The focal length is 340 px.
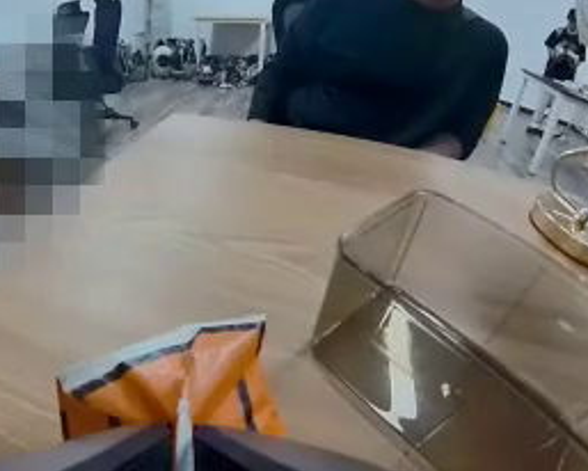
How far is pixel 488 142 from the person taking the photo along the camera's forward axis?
343.5cm

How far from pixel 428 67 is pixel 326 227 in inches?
24.29

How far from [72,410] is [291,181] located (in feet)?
1.337

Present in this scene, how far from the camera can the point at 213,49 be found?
4670 millimetres

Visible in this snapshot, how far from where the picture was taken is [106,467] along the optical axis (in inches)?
2.63

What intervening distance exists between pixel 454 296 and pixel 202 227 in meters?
0.250

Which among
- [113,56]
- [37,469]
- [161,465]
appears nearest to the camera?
[37,469]

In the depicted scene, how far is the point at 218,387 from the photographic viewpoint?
0.375 feet

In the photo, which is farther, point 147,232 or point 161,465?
point 147,232

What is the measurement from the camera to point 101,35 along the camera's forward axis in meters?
2.124

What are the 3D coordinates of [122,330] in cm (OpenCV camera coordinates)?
(-13.1, 7.5, 23.9)

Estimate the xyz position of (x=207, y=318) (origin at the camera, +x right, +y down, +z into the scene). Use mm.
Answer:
(-68, 67, 266)

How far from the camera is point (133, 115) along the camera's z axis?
9.614 ft

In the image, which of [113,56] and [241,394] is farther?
[113,56]

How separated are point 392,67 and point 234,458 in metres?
0.881

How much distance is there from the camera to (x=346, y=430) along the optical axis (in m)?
0.215

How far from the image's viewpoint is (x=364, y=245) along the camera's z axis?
0.778ft

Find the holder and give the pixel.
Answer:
(493, 362)
